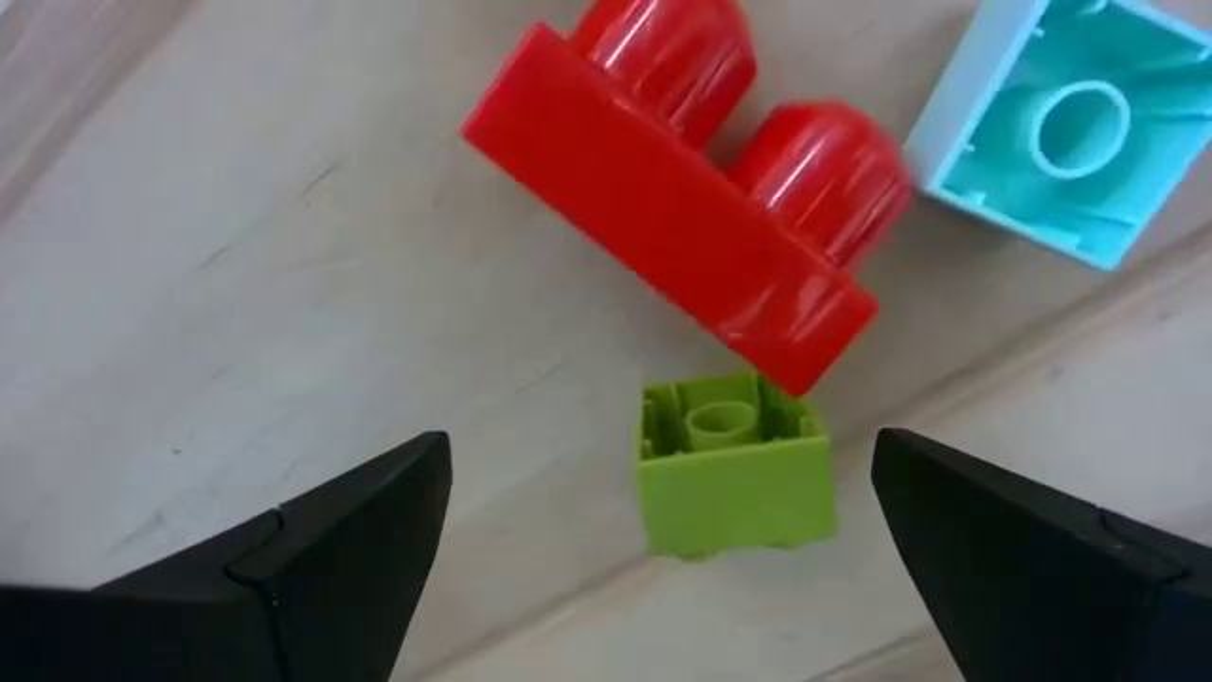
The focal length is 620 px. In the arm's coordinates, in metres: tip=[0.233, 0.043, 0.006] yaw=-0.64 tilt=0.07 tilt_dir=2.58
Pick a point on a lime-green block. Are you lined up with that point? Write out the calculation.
Lime-green block: at (731, 465)
Going straight down, the gripper lands at: (667, 452)
Offset right in the image ≈ 0.010 m
Offset up in the image ≈ 0.004 m
Image right, in the arm's axes = (cos(yaw), sin(yaw)) = (cos(-0.64), sin(-0.64)) = (0.802, -0.597)
Image up, in the arm's axes = (-sin(yaw), cos(yaw)) = (0.597, 0.802)
Move = offset right * image right + offset up * image up = 0.010 * (0.802, -0.597) + 0.004 * (0.597, 0.802) = (0.010, -0.003) m
Target = tip + move = (0.233, 0.043) + (0.010, -0.003) = (0.243, 0.040) m
Distance to move = sqrt(0.010^2 + (-0.003)^2) = 0.010 m
Lined up (within 0.02 m)? 0.010 < 0.02, so yes
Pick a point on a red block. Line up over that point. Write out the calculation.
Red block: at (684, 180)
Going straight down, the gripper lands at: (667, 452)
Offset right in the image ≈ 0.001 m
Offset up in the image ≈ 0.048 m
Image right, in the arm's axes = (cos(yaw), sin(yaw)) = (cos(-0.64), sin(-0.64)) = (0.802, -0.597)
Image up, in the arm's axes = (-sin(yaw), cos(yaw)) = (0.597, 0.802)
Move = offset right * image right + offset up * image up = 0.001 * (0.802, -0.597) + 0.048 * (0.597, 0.802) = (0.029, 0.038) m
Target = tip + move = (0.233, 0.043) + (0.029, 0.038) = (0.262, 0.081) m
Distance to move = sqrt(0.029^2 + 0.038^2) = 0.048 m
Lined up before moving (within 0.02 m)? 0.048 >= 0.02, so no
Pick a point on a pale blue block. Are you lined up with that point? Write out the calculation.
Pale blue block: at (1051, 124)
Going straight down, the gripper lands at: (667, 452)
Offset right in the image ≈ 0.055 m
Offset up in the image ≈ 0.056 m
Image right, in the arm's axes = (cos(yaw), sin(yaw)) = (cos(-0.64), sin(-0.64)) = (0.802, -0.597)
Image up, in the arm's axes = (-sin(yaw), cos(yaw)) = (0.597, 0.802)
Move = offset right * image right + offset up * image up = 0.055 * (0.802, -0.597) + 0.056 * (0.597, 0.802) = (0.078, 0.012) m
Target = tip + move = (0.233, 0.043) + (0.078, 0.012) = (0.311, 0.055) m
Distance to move = sqrt(0.078^2 + 0.012^2) = 0.079 m
Lined up (within 0.02 m)? 0.079 >= 0.02, so no
